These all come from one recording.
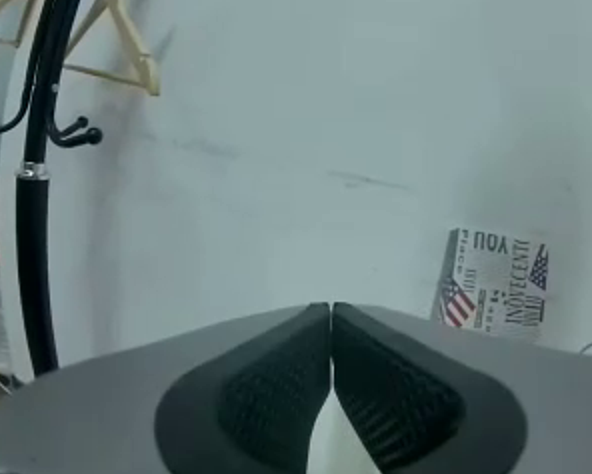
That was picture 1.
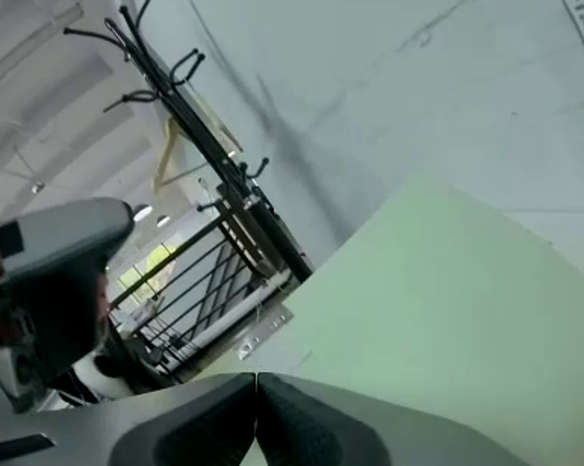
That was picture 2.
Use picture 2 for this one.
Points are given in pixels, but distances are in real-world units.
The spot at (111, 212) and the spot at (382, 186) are 0.517 metres apart.
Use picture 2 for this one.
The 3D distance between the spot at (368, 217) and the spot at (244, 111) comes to 0.570 metres.
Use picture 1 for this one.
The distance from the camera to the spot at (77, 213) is 0.634 metres.
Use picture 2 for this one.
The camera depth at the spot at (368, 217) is 0.619 metres.
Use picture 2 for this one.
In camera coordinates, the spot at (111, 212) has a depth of 0.101 metres.
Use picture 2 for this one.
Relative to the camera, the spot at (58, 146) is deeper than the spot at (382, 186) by 2.354 metres.
